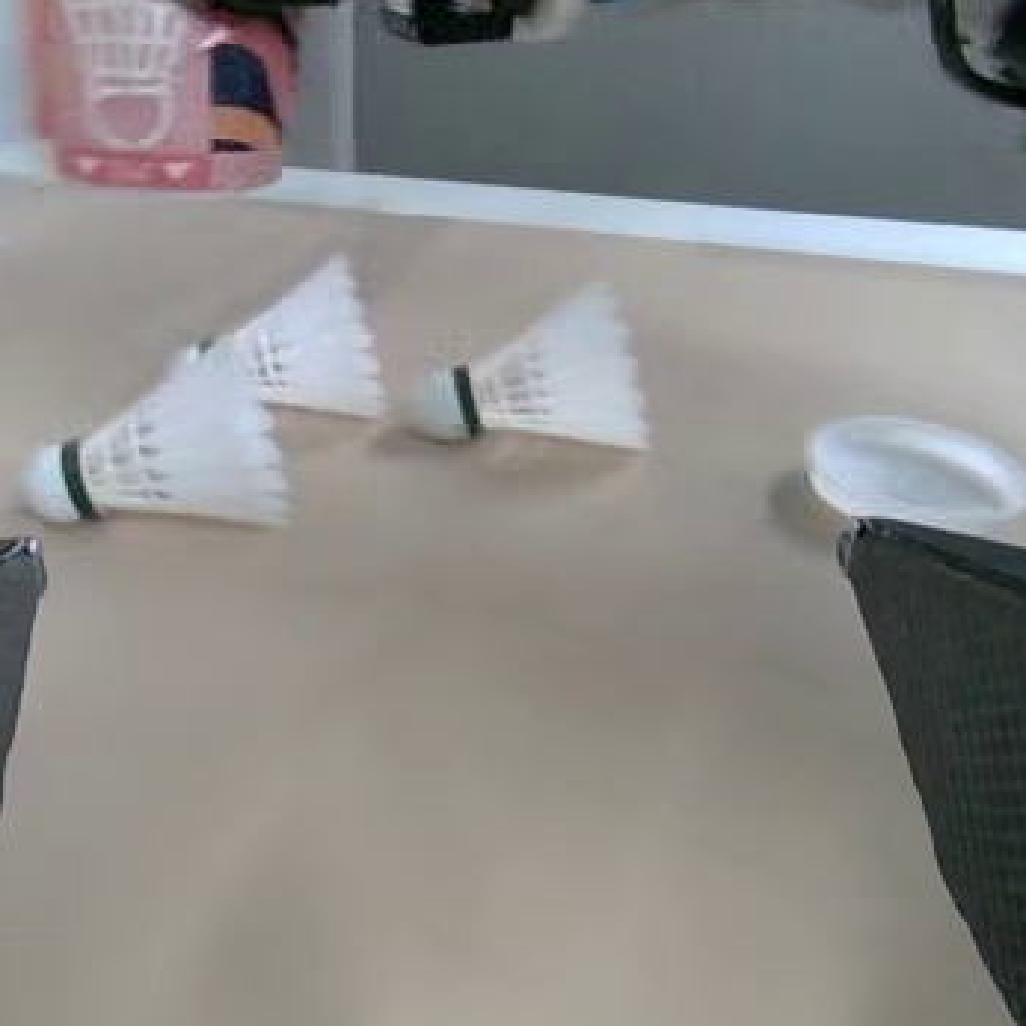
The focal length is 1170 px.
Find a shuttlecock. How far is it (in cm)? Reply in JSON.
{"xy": [188, 455], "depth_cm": 37.3}
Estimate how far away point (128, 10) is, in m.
0.326
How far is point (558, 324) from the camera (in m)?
0.437
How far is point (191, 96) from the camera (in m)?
0.336
